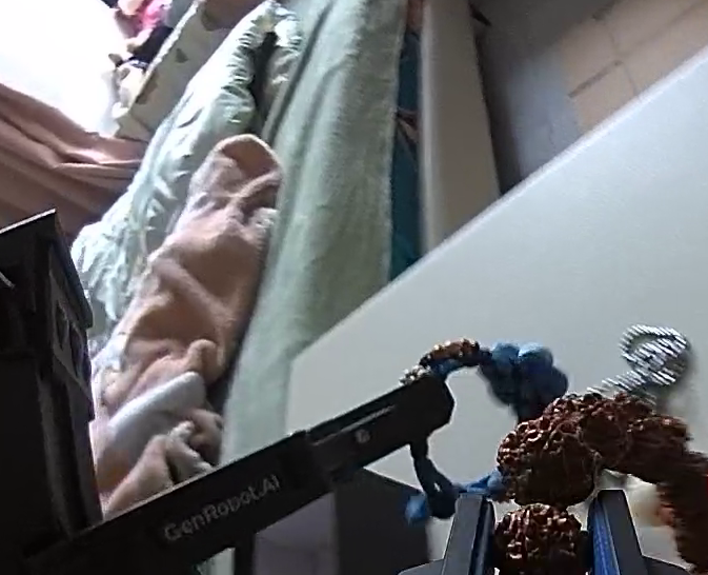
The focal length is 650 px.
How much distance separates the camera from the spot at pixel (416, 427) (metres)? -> 0.207 m
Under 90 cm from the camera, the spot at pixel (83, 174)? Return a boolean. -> false
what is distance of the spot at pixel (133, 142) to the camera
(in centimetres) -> 217.5 cm
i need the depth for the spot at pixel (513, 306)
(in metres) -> 0.337 m
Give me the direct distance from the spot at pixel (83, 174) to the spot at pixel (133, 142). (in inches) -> 8.1 in
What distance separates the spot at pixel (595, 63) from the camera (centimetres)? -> 117.6 cm
